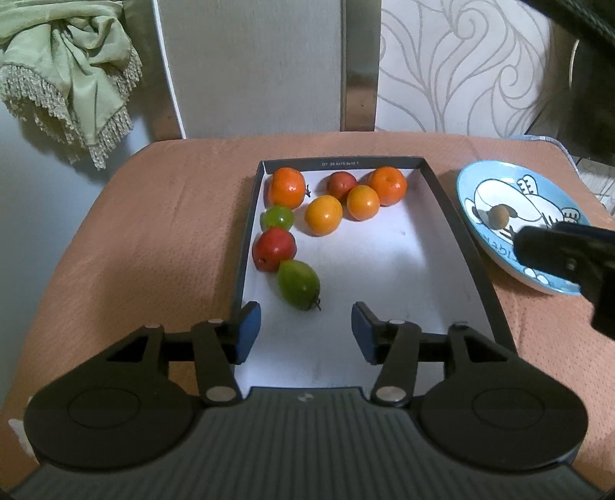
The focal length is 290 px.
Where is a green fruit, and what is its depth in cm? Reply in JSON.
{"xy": [299, 284], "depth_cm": 20.1}
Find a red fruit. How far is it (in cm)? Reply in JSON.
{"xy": [274, 249], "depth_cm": 22.0}
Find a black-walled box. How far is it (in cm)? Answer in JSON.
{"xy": [446, 200], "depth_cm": 24.0}
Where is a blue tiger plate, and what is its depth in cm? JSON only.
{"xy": [467, 185], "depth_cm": 28.5}
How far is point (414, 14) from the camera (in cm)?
35.4
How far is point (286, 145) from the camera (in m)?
0.39
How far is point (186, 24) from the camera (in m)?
0.32
